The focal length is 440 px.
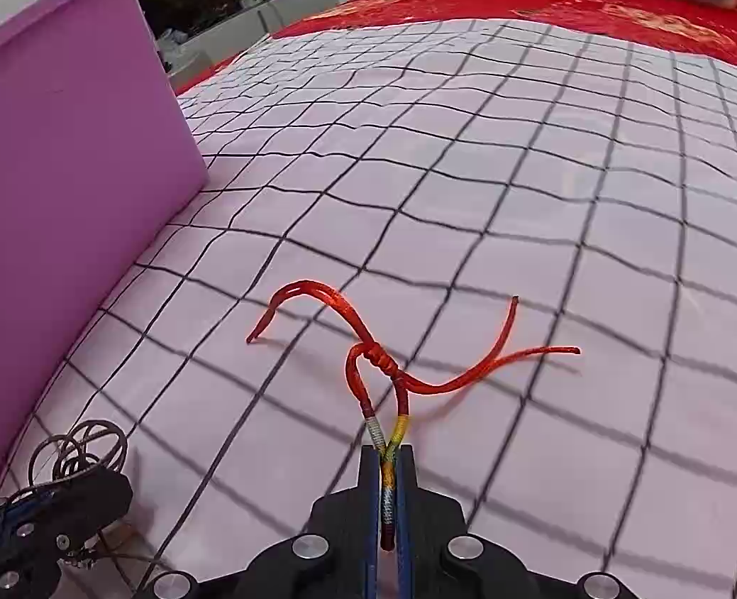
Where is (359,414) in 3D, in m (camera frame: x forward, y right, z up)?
(0.153, -0.003, -0.041)

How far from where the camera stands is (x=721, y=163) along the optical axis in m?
0.202

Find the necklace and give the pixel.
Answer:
(84, 446)

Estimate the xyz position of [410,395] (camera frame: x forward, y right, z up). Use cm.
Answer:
(15.3, 1.5, -3.4)

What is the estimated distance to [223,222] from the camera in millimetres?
258

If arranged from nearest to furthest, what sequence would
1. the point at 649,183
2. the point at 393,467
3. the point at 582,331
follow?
the point at 393,467
the point at 582,331
the point at 649,183

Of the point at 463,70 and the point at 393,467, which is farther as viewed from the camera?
the point at 463,70

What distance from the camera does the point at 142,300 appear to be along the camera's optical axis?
9.11 inches

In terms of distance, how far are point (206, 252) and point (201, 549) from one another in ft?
0.541

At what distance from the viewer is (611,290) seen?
0.535 ft

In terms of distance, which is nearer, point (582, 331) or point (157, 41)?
point (582, 331)

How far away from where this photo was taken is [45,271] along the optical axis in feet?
0.667

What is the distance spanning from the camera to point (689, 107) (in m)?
0.253

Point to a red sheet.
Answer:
[664, 27]

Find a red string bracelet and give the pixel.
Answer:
(381, 360)

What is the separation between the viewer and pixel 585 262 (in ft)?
0.573

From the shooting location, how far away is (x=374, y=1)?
2.463 ft

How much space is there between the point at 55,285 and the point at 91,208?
51 mm

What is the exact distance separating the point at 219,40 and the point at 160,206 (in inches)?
68.00

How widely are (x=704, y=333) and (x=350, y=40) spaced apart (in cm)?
53.5
